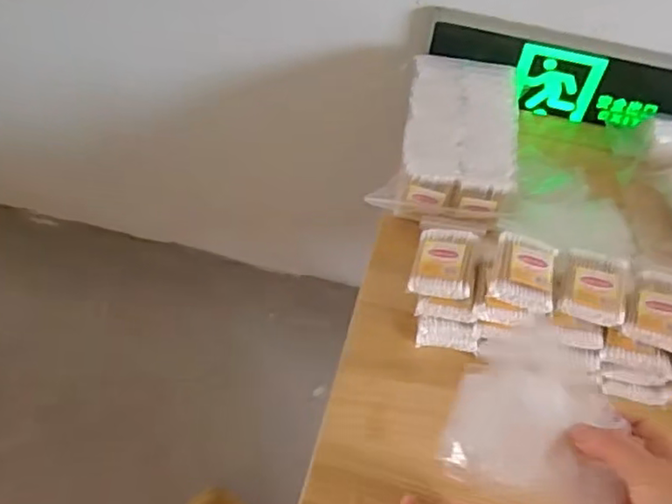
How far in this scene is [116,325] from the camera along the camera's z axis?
4.039 ft

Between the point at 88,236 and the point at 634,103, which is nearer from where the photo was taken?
the point at 634,103

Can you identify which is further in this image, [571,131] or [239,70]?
[239,70]

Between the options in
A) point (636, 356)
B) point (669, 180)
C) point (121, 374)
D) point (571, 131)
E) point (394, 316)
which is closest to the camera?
point (636, 356)

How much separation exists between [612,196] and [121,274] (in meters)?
0.920

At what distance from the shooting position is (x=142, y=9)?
1.613 metres

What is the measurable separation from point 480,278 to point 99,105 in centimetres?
130.6

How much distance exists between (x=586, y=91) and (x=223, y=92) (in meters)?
1.193

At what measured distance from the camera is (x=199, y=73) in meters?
1.708

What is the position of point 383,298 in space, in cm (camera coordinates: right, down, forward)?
(4.9, 4.7, 63.9)

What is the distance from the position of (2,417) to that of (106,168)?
0.733 meters

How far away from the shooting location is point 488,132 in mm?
687

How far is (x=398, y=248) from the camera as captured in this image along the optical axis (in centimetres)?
67.2

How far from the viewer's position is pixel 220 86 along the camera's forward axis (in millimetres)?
1755

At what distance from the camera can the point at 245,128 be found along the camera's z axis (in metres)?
1.809

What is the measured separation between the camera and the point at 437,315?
587 mm

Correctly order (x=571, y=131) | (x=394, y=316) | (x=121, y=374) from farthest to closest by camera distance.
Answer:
(x=121, y=374) > (x=571, y=131) > (x=394, y=316)

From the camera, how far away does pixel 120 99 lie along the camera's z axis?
161.5 centimetres

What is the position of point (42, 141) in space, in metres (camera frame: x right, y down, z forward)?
(-0.721, -0.271, 1.571)

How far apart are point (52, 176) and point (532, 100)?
1249 millimetres

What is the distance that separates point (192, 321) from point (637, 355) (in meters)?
0.896

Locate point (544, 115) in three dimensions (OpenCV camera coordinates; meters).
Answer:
(0.281, -0.183, 0.828)

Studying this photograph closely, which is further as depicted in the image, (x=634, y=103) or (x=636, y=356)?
(x=634, y=103)
